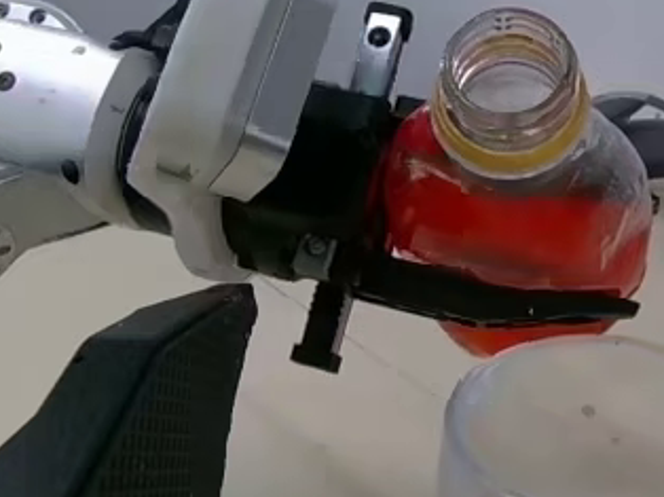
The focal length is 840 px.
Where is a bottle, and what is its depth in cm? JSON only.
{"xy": [514, 187], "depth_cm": 19.3}
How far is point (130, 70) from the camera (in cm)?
21.7
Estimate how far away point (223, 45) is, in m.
0.159
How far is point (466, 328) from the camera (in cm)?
23.1
